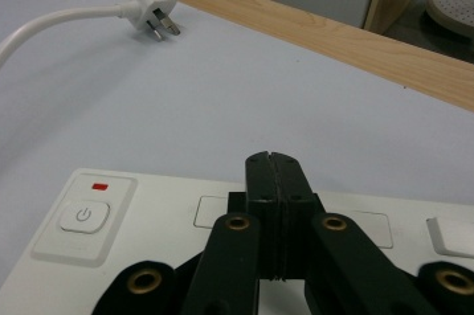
breadth of the power button:
0.02 meters
the power button distance from viewpoint:
0.11 meters
Euclidean the plug at 156,16–the power button at 84,213:
0.19 meters
the plug camera depth:
0.24 meters
